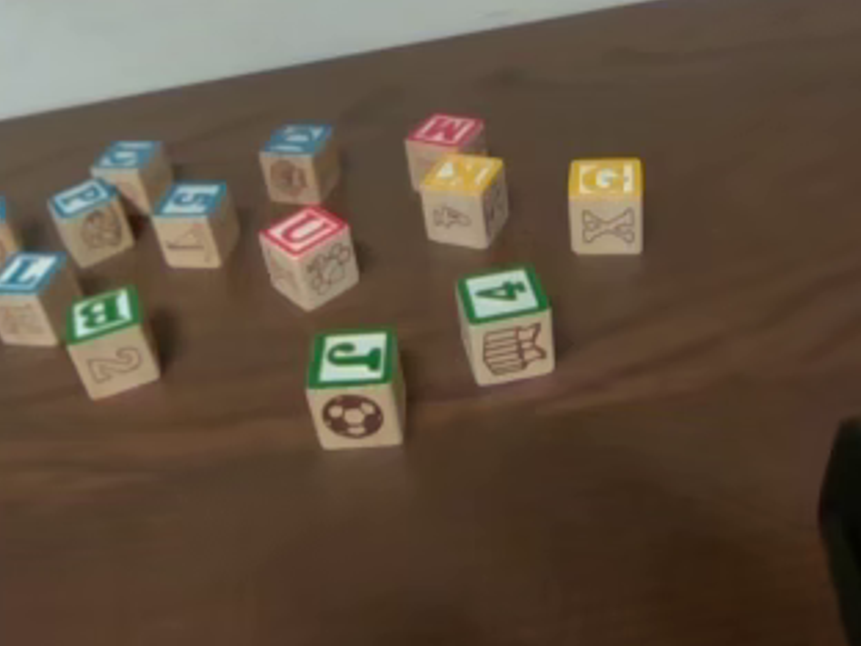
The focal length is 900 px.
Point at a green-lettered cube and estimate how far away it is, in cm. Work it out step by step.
Pixel: (354, 387)
Edges: (355, 329), (355, 448)
Apparent span = 448 - 329 = 119 px
Physical span: about 4.2 cm
Depth = focal length * physical span / apparent span = 900 * 4.2 / 119 = 31.8 cm
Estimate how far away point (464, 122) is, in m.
0.448
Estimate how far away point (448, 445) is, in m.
0.314
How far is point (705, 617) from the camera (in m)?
0.247
